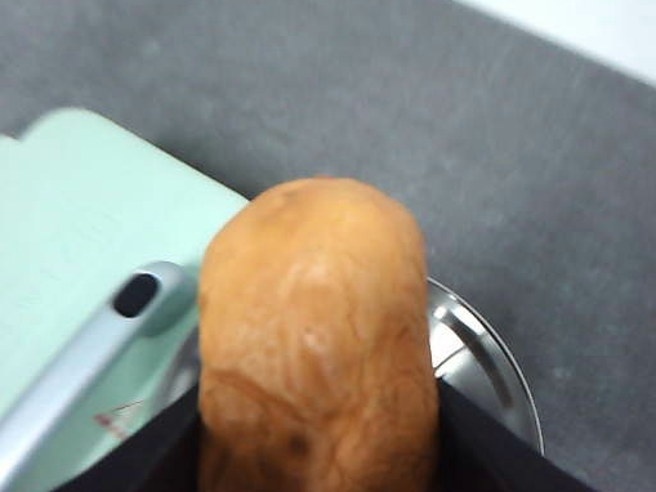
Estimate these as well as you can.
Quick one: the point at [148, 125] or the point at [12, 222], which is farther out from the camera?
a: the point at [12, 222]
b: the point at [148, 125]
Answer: b
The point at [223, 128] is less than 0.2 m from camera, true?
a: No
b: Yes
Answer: a
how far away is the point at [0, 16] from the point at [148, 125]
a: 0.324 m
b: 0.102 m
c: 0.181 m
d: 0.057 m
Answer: c
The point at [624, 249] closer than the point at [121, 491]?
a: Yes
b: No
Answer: b
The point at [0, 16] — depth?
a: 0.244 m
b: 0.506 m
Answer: b
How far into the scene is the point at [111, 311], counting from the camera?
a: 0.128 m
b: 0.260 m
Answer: b
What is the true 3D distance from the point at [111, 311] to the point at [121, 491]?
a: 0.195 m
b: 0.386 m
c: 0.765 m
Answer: a
